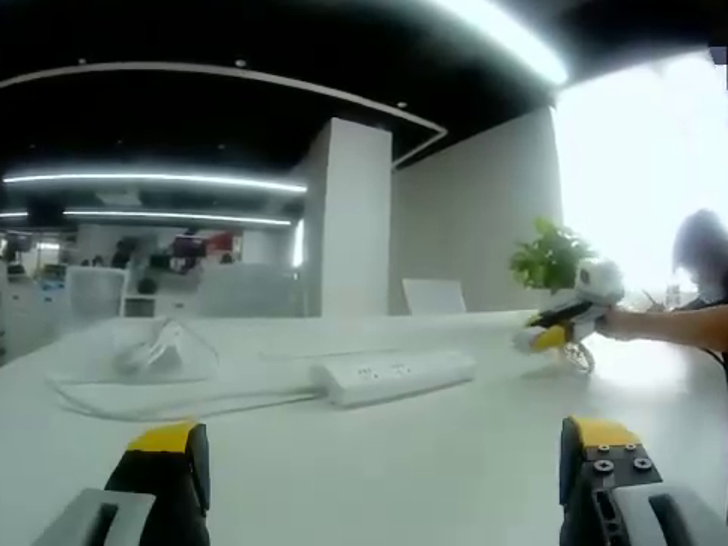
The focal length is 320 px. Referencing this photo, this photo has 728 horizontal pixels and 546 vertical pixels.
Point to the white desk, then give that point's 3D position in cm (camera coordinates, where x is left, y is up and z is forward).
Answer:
(363, 488), at (0.2, -13.5, 16.7)

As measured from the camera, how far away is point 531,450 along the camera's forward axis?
0.646ft

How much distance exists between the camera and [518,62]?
186.2 cm

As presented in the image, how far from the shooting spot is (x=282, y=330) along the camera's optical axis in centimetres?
66.5

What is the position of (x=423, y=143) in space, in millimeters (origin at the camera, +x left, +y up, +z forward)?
(-647, 1429, 3278)

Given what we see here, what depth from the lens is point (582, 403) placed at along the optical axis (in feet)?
0.88

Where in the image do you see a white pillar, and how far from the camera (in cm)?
[355, 217], 317.1 cm

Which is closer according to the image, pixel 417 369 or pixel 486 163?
pixel 417 369

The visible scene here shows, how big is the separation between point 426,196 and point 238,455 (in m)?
3.45

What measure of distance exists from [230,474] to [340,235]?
9.811 ft

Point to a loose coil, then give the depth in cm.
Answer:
[160, 351], 35.7 cm

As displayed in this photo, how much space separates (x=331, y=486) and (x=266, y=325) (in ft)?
1.85

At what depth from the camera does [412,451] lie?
0.702 ft

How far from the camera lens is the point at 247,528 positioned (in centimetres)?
11.8

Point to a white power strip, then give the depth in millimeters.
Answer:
(394, 376), 330 millimeters

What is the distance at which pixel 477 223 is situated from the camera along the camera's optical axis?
2732 millimetres

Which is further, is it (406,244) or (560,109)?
(406,244)

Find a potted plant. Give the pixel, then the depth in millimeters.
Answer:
[552,262], 889 millimeters

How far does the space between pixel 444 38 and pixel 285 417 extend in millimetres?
2519

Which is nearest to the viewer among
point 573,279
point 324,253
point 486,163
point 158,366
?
point 158,366

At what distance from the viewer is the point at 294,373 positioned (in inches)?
15.58

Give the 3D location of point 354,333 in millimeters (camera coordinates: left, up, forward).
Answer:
(22, -135, 707)
